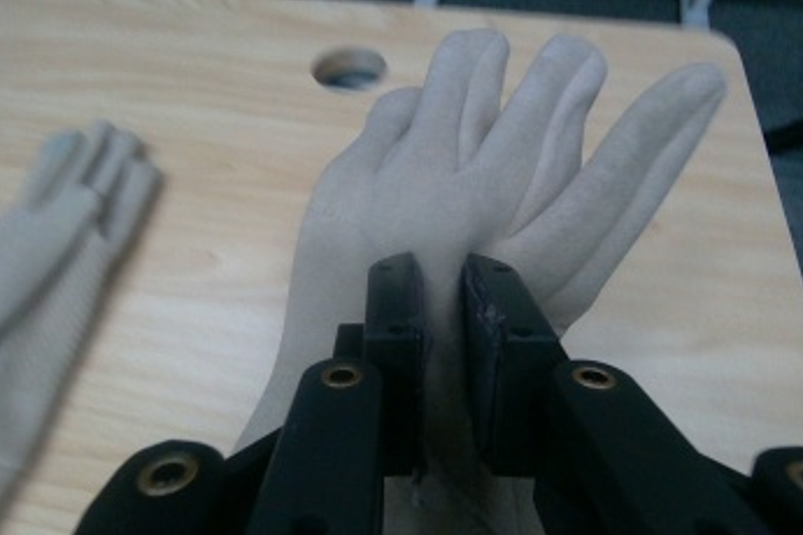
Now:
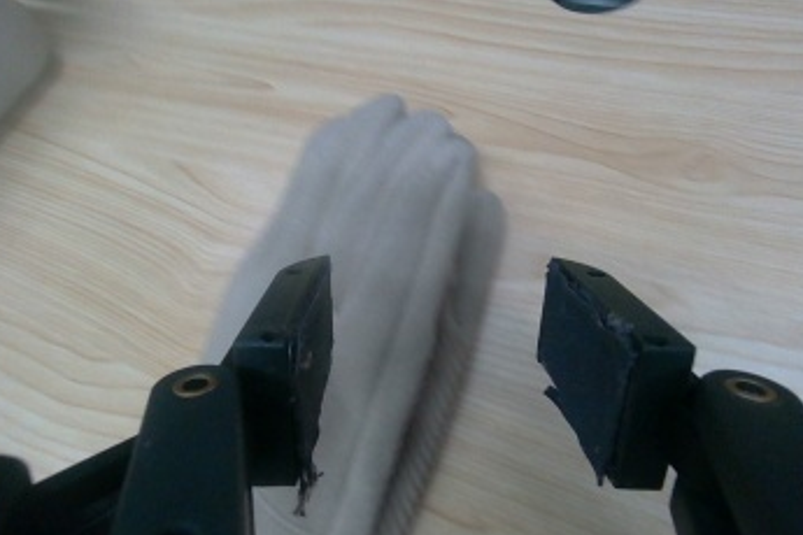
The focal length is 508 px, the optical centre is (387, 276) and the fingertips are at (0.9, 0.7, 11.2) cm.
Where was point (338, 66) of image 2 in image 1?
[142, 133]
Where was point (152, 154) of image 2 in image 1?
out of view
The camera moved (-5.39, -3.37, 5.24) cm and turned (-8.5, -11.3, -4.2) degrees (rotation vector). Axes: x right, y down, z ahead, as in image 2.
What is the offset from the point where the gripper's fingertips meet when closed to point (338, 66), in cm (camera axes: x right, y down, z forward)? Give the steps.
Same point in image 1: (142, 133)
Lens distortion: small
Without the rotation = (142, 133) rotated by (8.5, 11.3, 4.2) degrees = (260, 47)
Parallax in x = 260 - 338 = -78 px
Pixels from centre = 260 - 387 = -127 px
Depth = (focal length * move right - pixels from centre * move ahead) / parallax = (508 * (-5.39) - (-127) * 5.24) / (-78) = (-2738.12 - (-665.48)) / (-78) = -2072.64 / (-78) = 26.6 cm
Right of the camera = (x - centre x) * depth / focal length = (338 - 387) * 26.6 / 508 = -2.6 cm
Down from the camera = (y - centre y) * depth / focal length = (66 - 276) * 26.6 / 508 = -11.0 cm
From the fingertips = (right, down, depth) - fingertips = (-2.6, -11.0, 26.6) - (0.9, 0.7, 11.2) = (-3.5, -11.7, 15.4) cm
Is that point where the fingertips would close? no
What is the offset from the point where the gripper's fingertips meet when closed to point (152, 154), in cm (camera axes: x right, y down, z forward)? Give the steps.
Same point in image 1: out of view, so can't triangulate
Depth ~ 25.4 cm
Right of the camera ~ -11.9 cm
Down from the camera ~ -6.1 cm
From the fingertips = (right, down, depth) - fingertips = (-11.9, -6.1, 25.4) - (0.9, 0.7, 11.2) = (-12.8, -6.8, 14.2) cm
Is that point where the fingertips would close? no
